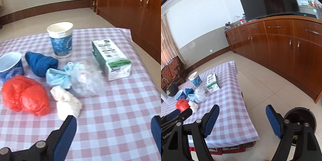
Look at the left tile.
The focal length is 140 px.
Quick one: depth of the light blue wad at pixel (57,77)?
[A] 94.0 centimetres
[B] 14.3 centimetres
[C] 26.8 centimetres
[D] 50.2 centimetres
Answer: C
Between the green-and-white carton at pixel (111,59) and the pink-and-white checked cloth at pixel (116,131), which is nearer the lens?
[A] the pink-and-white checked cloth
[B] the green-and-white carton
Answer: A
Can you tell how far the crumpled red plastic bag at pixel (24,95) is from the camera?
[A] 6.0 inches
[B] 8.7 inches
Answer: B
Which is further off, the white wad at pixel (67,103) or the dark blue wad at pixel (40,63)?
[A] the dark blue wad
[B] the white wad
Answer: A
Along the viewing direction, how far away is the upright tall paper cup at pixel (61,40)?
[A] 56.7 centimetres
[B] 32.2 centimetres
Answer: B
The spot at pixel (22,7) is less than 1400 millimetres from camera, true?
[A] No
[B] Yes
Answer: A
